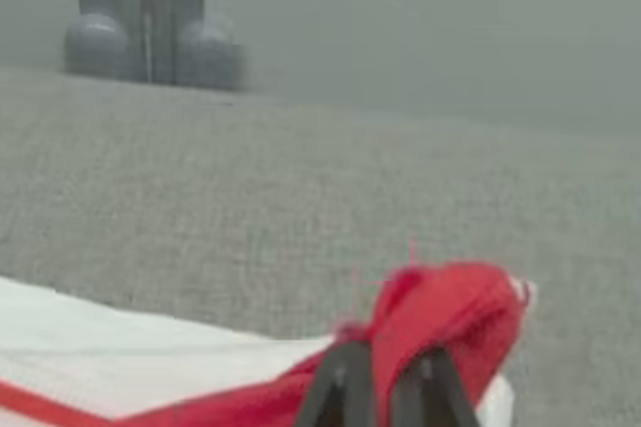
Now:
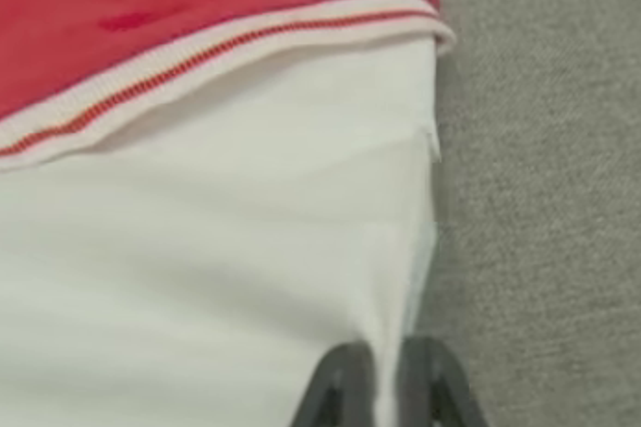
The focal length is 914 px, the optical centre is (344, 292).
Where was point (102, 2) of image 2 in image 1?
out of view
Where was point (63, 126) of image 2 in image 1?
out of view
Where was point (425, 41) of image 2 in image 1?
out of view
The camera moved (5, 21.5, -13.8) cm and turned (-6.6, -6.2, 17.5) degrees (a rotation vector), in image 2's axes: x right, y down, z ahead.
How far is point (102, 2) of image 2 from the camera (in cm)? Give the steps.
In image 1: out of view, so can't triangulate
Estimated depth ≈ 19.1 cm
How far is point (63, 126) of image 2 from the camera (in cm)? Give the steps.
In image 1: out of view, so can't triangulate
Estimated depth ≈ 16.7 cm
